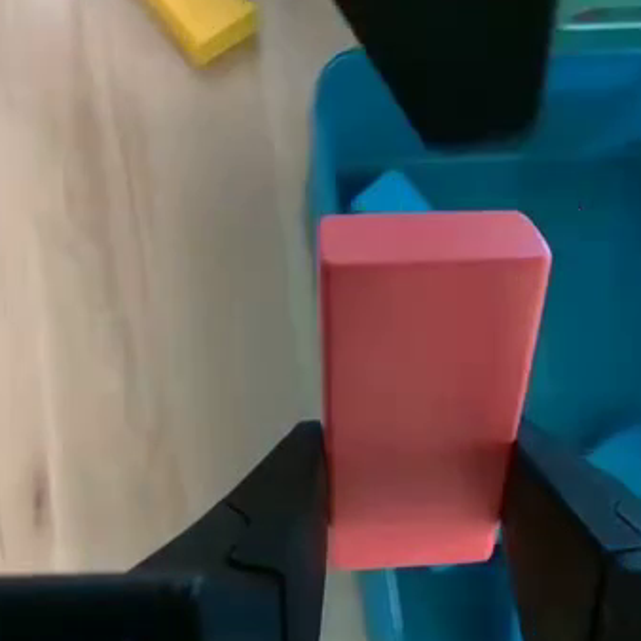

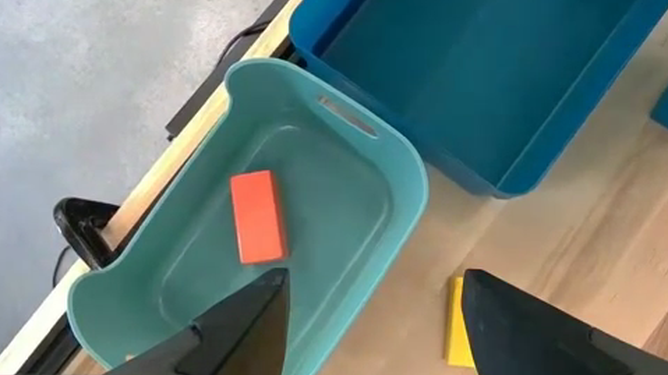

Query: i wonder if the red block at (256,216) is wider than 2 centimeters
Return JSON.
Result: {"result": true}
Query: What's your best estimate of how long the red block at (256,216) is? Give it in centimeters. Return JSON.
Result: {"result_cm": 6.0}
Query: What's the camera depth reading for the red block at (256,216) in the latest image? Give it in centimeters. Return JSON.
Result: {"result_cm": 30.4}
